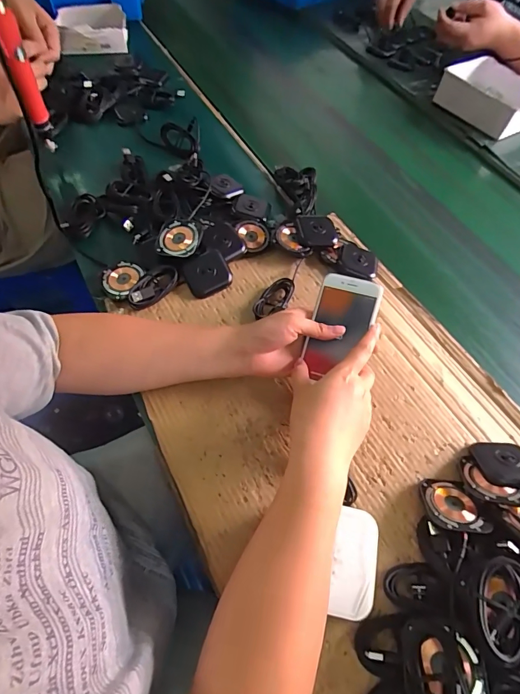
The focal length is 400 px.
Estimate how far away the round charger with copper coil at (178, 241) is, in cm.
54.3
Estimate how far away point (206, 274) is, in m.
0.529
